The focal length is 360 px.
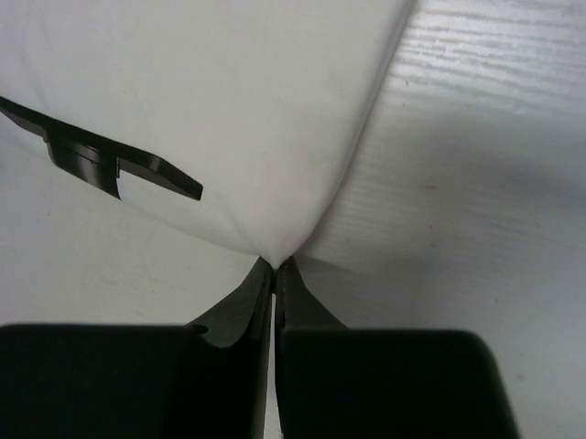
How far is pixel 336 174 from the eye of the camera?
0.130 m

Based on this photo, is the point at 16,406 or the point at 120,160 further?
the point at 120,160

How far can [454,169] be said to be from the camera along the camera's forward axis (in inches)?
4.62

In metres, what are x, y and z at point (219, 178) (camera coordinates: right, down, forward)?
(-0.030, -0.019, 0.145)

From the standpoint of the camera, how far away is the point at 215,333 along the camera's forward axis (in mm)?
72

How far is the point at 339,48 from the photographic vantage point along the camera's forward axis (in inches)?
4.52

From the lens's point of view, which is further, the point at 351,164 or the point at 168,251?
the point at 168,251

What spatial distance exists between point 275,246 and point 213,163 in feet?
0.136

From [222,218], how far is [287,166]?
3.7cm

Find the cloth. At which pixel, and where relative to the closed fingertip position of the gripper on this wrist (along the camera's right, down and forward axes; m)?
(211, 110), offset (-0.025, -0.061, -0.012)

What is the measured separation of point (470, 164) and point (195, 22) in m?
0.109

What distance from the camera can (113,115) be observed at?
153 millimetres

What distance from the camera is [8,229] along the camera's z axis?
21.0 cm

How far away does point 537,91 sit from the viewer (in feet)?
0.341

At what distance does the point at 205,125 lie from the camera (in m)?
0.140

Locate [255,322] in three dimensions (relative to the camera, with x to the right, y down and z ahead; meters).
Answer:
(-0.009, 0.022, 0.082)

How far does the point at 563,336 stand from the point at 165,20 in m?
0.181
